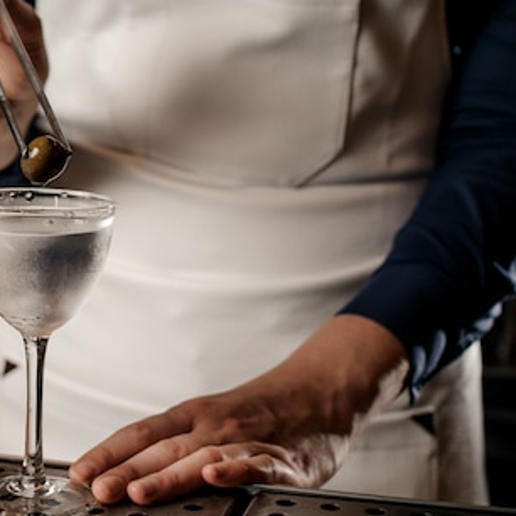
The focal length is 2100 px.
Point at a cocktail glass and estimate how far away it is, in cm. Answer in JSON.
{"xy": [36, 302], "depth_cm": 97.2}
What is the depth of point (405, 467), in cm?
133.5
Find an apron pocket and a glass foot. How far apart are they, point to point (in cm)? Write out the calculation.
Apron pocket: pixel (236, 64), depth ≈ 133.1 cm
Glass foot: pixel (31, 499), depth ≈ 99.8 cm
Offset in the image plane ≈ 26.9 cm
Depth offset = 133.1 − 99.8 = 33.3 cm
Total distance = √(offset in the image plane² + depth offset²) = √(26.9² + 33.3²) = 42.8 cm
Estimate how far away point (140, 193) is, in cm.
137.2
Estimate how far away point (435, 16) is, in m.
1.330
